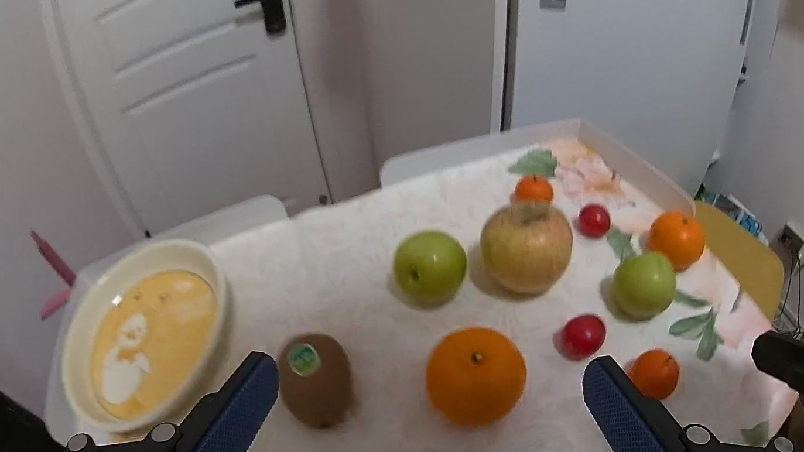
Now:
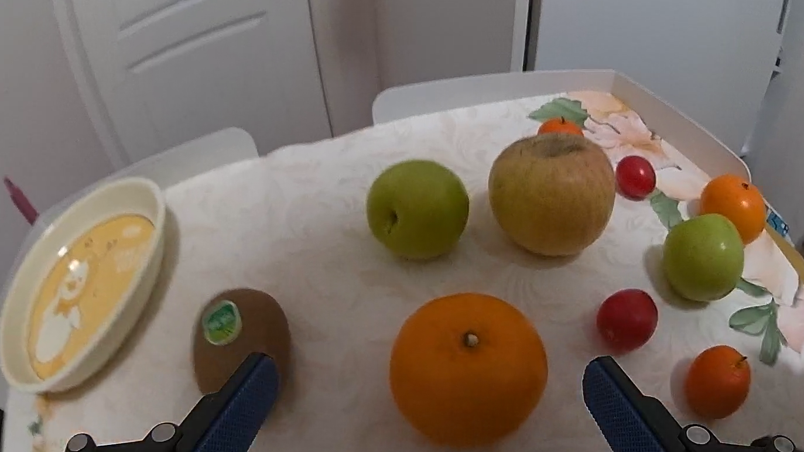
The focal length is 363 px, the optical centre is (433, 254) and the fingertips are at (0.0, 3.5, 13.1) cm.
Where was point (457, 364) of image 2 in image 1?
[469, 374]
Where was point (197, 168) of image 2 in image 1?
[234, 229]
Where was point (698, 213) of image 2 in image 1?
[646, 245]
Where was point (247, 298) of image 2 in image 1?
[318, 341]
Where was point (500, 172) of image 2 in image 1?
[488, 237]
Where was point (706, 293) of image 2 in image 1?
[645, 312]
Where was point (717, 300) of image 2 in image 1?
[656, 315]
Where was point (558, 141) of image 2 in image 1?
[529, 209]
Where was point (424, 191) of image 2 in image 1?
[436, 256]
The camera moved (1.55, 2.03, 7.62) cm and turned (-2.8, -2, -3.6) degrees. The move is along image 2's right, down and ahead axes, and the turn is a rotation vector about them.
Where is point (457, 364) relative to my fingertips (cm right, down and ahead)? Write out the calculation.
Same point in image 1: (469, 374)
Lens distortion: too large to triangulate
Depth by eye ≈ 11.3 cm
Right of the camera ≈ 0.8 cm
Down from the camera ≈ 3.6 cm
Offset = (right, down, depth) - fingertips = (0.8, 3.6, 11.3) - (0.0, 3.5, 13.1) = (0.8, 0.1, -1.8) cm
Is that point where the fingertips would close? yes
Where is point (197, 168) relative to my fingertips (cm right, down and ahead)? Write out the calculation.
Same point in image 1: (234, 229)
Lens distortion: too large to triangulate
Depth by eye ≈ 25.4 cm
Right of the camera ≈ -20.0 cm
Down from the camera ≈ -7.3 cm
Offset = (right, down, depth) - fingertips = (-20.0, -7.3, 25.4) - (0.0, 3.5, 13.1) = (-20.0, -10.8, 12.3) cm
Is that point where the fingertips would close? no
